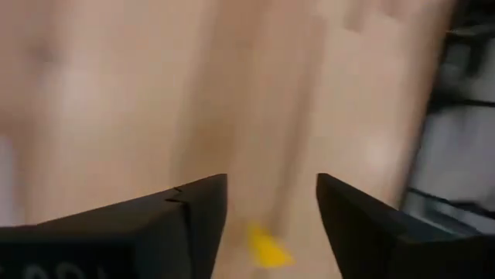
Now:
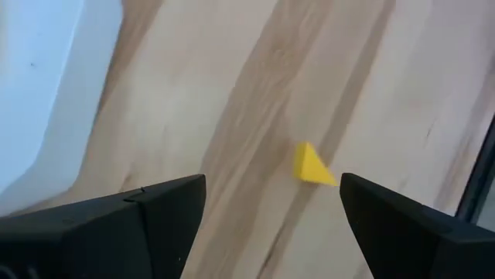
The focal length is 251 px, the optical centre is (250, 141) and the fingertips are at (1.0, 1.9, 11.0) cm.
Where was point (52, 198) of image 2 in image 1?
out of view
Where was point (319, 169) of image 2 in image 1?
[272, 251]
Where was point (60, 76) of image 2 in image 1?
out of view
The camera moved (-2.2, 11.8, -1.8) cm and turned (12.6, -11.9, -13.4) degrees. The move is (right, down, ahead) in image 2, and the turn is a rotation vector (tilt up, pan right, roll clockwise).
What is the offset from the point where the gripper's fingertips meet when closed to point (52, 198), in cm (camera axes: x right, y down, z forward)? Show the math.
Match in image 1: out of view, so can't triangulate
Depth ~ 20.1 cm
Right of the camera = (x - centre x) * depth / focal length = (52 - 250) * 20.1 / 251 = -15.9 cm
Down from the camera = (y - centre y) * depth / focal length = (198 - 141) * 20.1 / 251 = 4.6 cm
Offset = (right, down, depth) - fingertips = (-15.9, 4.6, 20.1) - (1.0, 1.9, 11.0) = (-16.9, 2.7, 9.1) cm
Between the fingers? no
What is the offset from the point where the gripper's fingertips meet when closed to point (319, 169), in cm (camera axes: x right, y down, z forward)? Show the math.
Match in image 1: (272, 251)
Lens distortion: small
With the camera's turn undone = (272, 251) rotated by (-12.6, 11.9, 13.4) degrees = (294, 339)
Shift in y = 339 - 169 = 170 px
Pixels from centre = 339 - 141 = 198 px
Depth = (focal length * move down - pixels from centre * move ahead) / shift = (251 * 11.8 - 198 * (-1.8)) / 170 = (2961.8 - (-356.4)) / 170 = 3318.2 / 170 = 19.5 cm
Right of the camera = (x - centre x) * depth / focal length = (319 - 250) * 19.5 / 251 = 5.4 cm
Down from the camera = (y - centre y) * depth / focal length = (169 - 141) * 19.5 / 251 = 2.2 cm
Offset = (right, down, depth) - fingertips = (5.4, 2.2, 19.5) - (1.0, 1.9, 11.0) = (4.4, 0.3, 8.5) cm
Between the fingers? no
